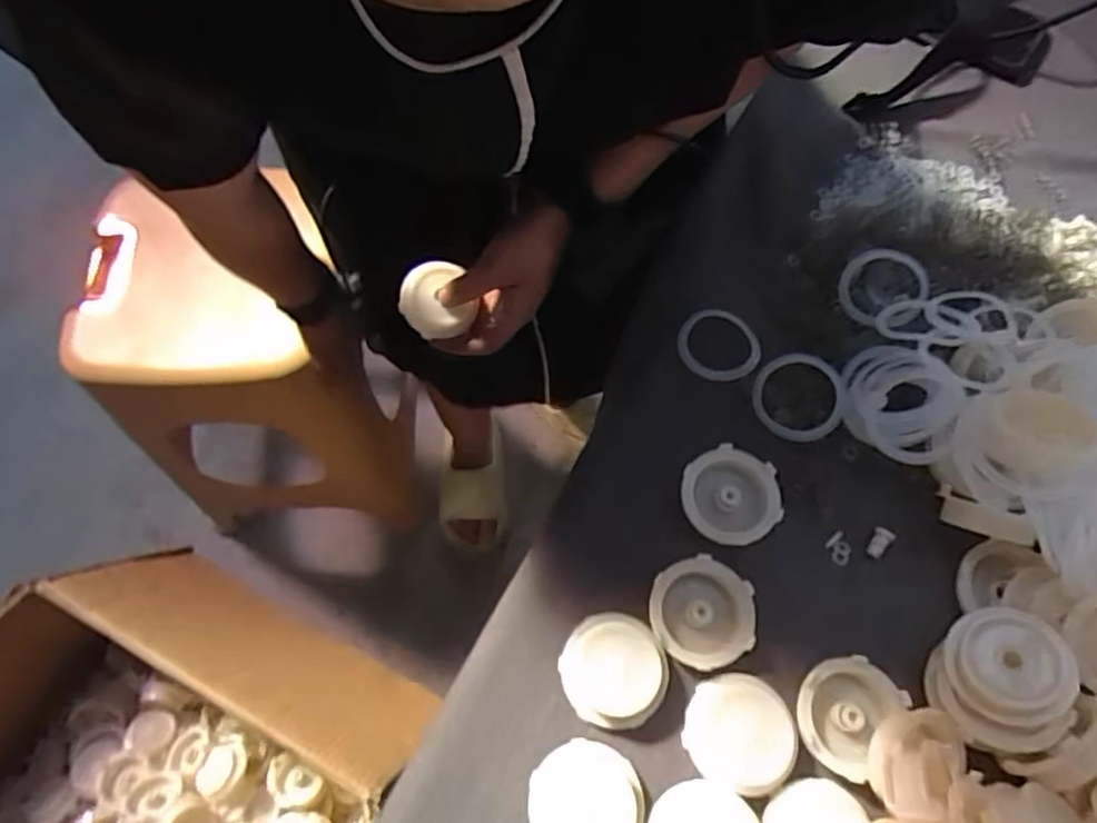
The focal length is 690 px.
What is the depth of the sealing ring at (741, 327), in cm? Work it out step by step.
Endpoints: (677, 346), (760, 346)
Physical span ≈ 5.4 cm
Span in pixels = 760 - 677 = 83 px
Distance from the camera = focal length · physical span / span in pixels = 690 · 5.4 / 83 = 44.9 cm
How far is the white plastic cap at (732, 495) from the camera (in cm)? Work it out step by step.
Endpoints: (680, 496), (781, 496)
Physical span ≈ 5.8 cm
Span in pixels = 781 - 680 = 101 px
Distance from the camera = focal length · physical span / span in pixels = 690 · 5.8 / 101 = 39.6 cm
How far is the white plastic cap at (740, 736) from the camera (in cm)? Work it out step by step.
Endpoints: (741, 673), (741, 796)
Physical span ≈ 6.1 cm
Span in pixels = 796 - 673 = 123 px
Distance from the camera = focal length · physical span / span in pixels = 690 · 6.1 / 123 = 34.2 cm
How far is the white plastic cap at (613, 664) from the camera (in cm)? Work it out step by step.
Endpoints: (613, 612), (613, 730)
Physical span ≈ 6.0 cm
Span in pixels = 730 - 612 = 118 px
Distance from the camera = focal length · physical span / span in pixels = 690 · 6.0 / 118 = 35.1 cm
